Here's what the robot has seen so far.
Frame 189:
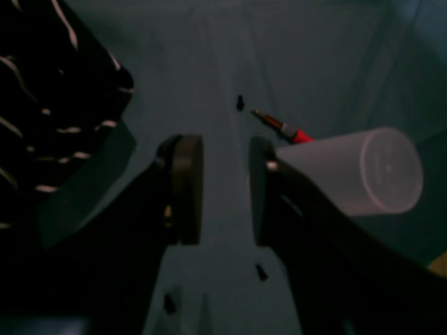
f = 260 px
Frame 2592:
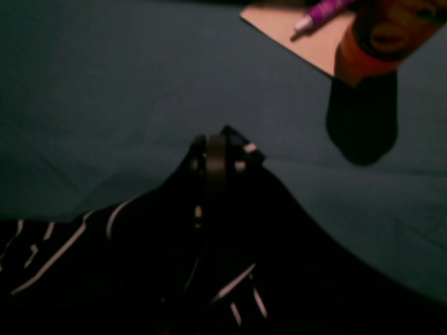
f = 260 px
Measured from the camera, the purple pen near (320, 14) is twenty-six centimetres away.
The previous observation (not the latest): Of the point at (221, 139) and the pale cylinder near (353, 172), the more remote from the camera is the point at (221, 139).
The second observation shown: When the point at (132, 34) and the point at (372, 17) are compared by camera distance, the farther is the point at (132, 34).
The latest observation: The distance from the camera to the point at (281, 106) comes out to twenty-five centimetres.
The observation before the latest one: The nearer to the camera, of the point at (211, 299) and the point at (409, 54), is the point at (211, 299).
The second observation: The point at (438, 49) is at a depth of twenty-seven centimetres.
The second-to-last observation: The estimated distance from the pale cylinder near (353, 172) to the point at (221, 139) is fourteen centimetres.
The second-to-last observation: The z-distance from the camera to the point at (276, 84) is thirty-three centimetres.
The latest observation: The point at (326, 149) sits twenty-four centimetres from the camera.
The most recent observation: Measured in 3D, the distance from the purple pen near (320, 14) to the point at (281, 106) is eleven centimetres.
